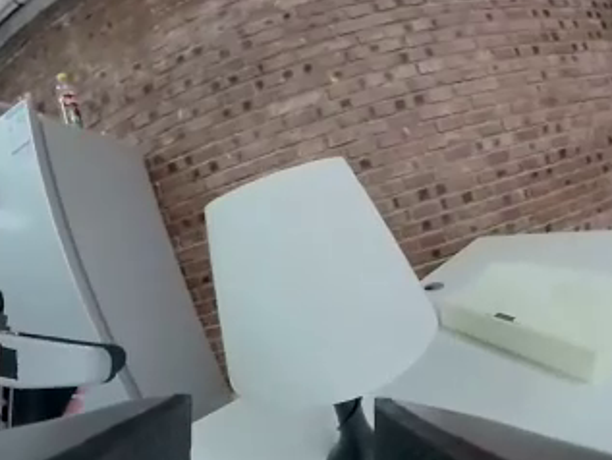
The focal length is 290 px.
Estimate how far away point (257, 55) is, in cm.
100.6
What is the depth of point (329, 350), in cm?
20.3
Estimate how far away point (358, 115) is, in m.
1.010
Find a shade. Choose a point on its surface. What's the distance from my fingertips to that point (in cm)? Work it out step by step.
Where the fingertips would meet: pixel (256, 393), depth ≈ 10.7 cm
Shade: pixel (323, 306), depth ≈ 20.9 cm
Forward = object depth - fingertip depth = 20.9 - 10.7 = 10.2 cm
Right of the fingertips ≈ 4.2 cm
Down from the fingertips ≈ -1.7 cm
Distance = √(forward² + right² + down²) = √(10.2² + 4.2² + (-1.7)²) = 11.2 cm
